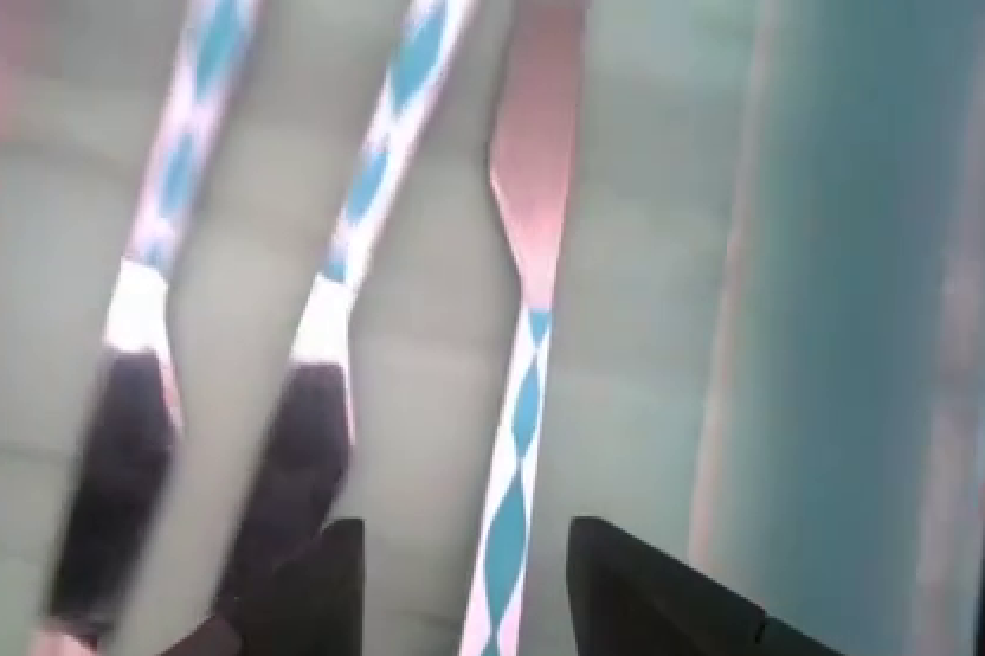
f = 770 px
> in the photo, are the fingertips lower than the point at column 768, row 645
No.
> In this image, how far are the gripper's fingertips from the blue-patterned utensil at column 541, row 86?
4.5 in.
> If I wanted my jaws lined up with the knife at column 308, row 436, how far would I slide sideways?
Looks like 1.1 in to the left.
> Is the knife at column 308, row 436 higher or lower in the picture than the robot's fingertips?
The knife at column 308, row 436 is higher in the picture.
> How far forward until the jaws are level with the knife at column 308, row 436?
I'd say 2.1 in.
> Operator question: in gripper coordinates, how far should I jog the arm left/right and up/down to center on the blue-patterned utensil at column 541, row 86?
It's 0.9 in to the right and 2.6 in up in the gripper's frame.
